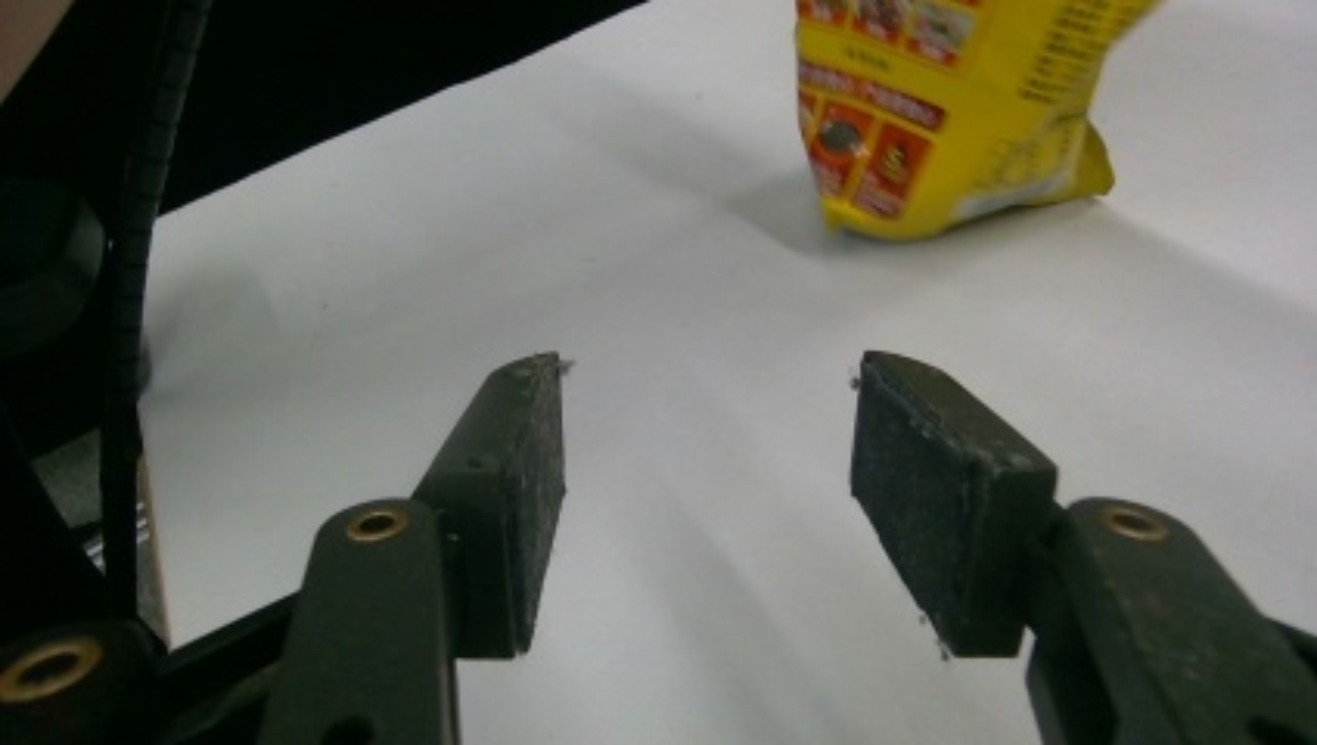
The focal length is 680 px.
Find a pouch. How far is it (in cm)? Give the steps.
Pixel: (948, 125)
Endpoints: (799, 119), (1088, 119)
Size in the image = 1088 - 799 = 289 px
Actual size ≈ 7.8 cm
Distance = focal length · actual size / size in the image = 680 · 7.8 / 289 = 18.4 cm
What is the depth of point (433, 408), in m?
0.211
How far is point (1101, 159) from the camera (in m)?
0.207
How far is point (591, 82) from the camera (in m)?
0.337
